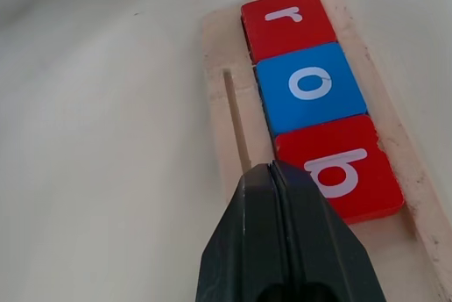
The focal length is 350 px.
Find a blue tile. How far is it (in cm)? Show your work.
Position in the image: (309, 88)
Opposite edges: (262, 99), (353, 76)
Size in the image = sqrt((353 - 262)^2 + (99 - 76)^2) = 94 px
True size: about 3.1 cm
Distance from the camera = focal length * true size / size in the image = 350 * 3.1 / 94 = 11.5 cm
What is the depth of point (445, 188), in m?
0.10
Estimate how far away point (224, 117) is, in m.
0.12
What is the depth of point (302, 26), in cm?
13.0
